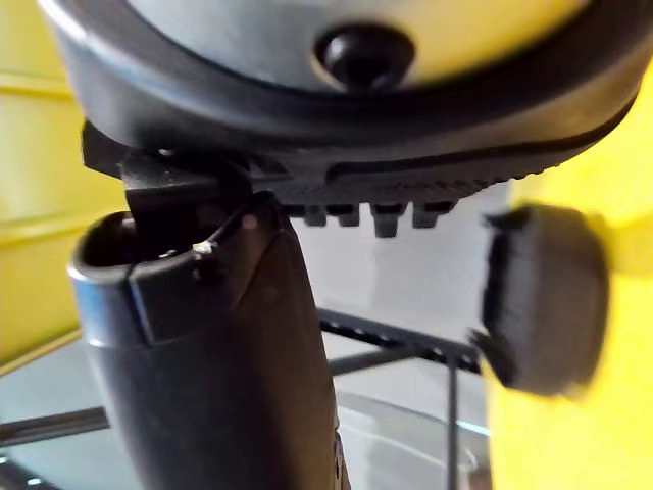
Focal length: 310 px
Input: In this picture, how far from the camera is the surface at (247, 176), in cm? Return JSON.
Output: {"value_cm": 6.5}
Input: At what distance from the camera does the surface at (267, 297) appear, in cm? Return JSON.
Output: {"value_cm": 6.3}
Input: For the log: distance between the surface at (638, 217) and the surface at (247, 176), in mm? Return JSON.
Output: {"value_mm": 211}
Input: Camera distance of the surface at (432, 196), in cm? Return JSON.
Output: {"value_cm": 8.2}
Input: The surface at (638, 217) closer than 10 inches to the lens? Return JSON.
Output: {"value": true}
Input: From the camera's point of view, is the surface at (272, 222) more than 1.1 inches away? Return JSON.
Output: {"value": true}
